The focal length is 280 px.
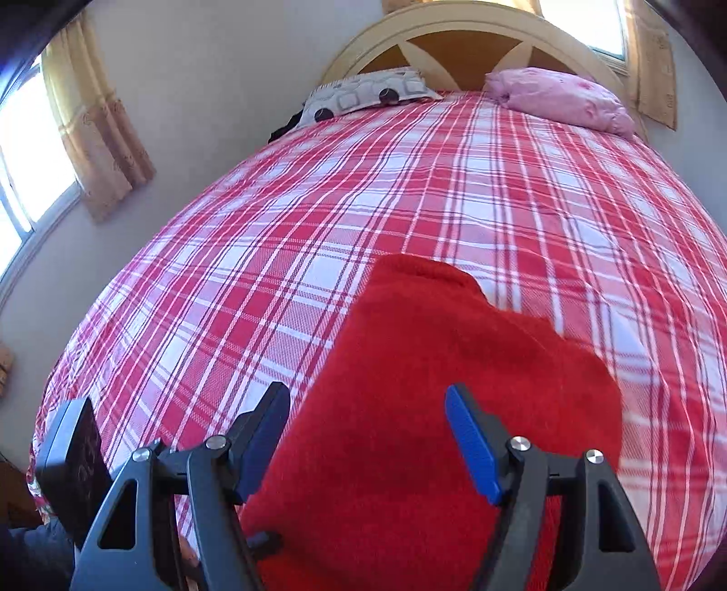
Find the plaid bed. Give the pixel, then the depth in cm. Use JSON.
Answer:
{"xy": [364, 204], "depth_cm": 39.3}

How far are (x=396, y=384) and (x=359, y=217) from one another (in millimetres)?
269

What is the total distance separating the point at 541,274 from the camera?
0.243m

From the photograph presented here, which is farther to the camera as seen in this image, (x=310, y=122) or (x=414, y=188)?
(x=310, y=122)

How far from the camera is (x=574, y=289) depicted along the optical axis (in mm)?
221

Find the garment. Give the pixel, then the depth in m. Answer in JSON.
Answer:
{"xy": [409, 409], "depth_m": 0.154}

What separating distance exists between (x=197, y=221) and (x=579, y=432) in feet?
2.374

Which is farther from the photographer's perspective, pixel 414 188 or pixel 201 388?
pixel 414 188

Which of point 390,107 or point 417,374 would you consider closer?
point 417,374

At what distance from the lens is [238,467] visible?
0.210ft

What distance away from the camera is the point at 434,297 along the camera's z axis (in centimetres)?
20.4

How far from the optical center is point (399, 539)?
0.109 meters

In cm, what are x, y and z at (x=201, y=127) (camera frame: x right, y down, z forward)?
(-100.8, -113.3, 119.2)

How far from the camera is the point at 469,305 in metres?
0.194

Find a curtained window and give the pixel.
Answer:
(27, 150)

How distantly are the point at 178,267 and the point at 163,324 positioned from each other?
14.6 cm

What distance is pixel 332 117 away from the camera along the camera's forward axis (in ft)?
3.020

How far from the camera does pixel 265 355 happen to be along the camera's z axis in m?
0.259

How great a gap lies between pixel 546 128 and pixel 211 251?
880mm

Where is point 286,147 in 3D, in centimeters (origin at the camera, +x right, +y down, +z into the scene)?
(-25.9, -53.1, 75.8)
